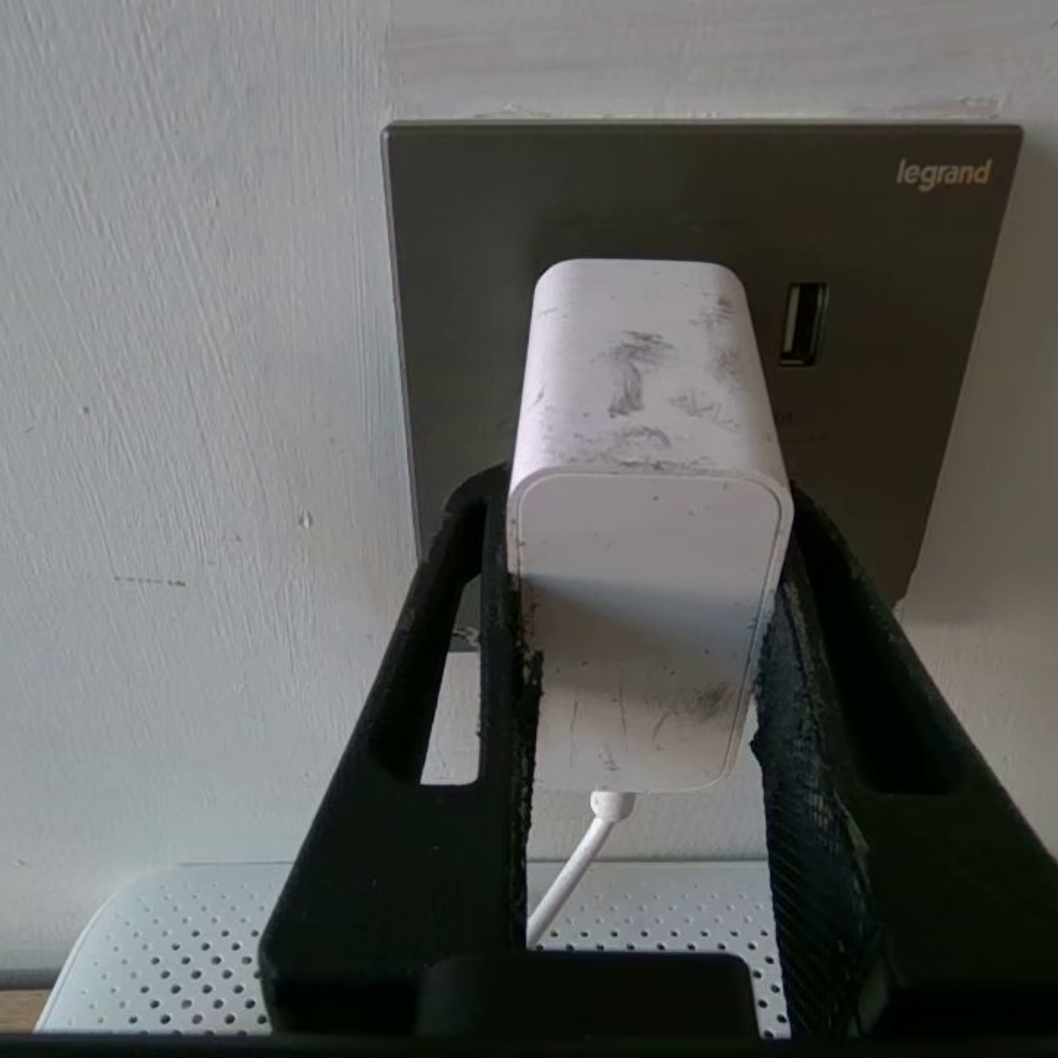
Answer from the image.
Q1. closer one? the router / the wall socket
A1. wall socket

Q2. What width must the gripper clear to close on the adapter? (Unit: centimetres) Digits only.
A2. 3.0

Q3. Check the length of the adapter. (Unit: centimetres) Digits only.
A3. 7.1

Q4. What distance separates the adapter from the camera? (Unit: centimetres) Digits only.
A4. 10.1

